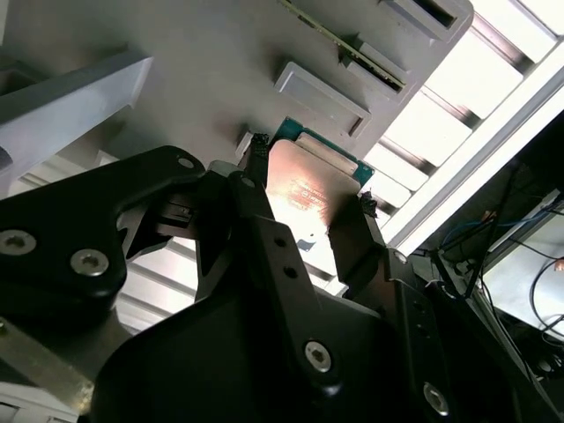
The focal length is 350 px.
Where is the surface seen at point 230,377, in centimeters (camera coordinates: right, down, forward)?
(-0.9, 2.9, 6.1)

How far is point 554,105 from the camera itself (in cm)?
21.5

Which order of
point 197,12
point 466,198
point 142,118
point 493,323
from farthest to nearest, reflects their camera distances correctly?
point 493,323, point 466,198, point 142,118, point 197,12

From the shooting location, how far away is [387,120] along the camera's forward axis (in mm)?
215

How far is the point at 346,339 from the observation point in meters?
0.08

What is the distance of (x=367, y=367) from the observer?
72mm

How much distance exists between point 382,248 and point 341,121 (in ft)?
0.35

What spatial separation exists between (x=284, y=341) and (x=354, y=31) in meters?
0.18

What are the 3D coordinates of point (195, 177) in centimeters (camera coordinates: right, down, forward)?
(-2.6, -1.0, 10.5)

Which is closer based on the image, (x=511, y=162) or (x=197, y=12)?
(x=197, y=12)

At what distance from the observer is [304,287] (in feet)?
0.25

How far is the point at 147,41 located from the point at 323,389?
0.20 meters

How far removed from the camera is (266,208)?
10.3 cm

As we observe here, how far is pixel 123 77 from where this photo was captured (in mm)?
179

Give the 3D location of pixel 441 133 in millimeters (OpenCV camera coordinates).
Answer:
(105, -50, 227)

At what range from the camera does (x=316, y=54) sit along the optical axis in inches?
7.75

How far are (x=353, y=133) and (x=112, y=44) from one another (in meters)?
0.15

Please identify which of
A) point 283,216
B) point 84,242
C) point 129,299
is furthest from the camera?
point 129,299

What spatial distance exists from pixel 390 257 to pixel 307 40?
0.14 meters

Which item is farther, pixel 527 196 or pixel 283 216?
pixel 527 196

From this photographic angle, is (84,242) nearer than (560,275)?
Yes

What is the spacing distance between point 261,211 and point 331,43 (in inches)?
5.36

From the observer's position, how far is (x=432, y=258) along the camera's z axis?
1.22 meters
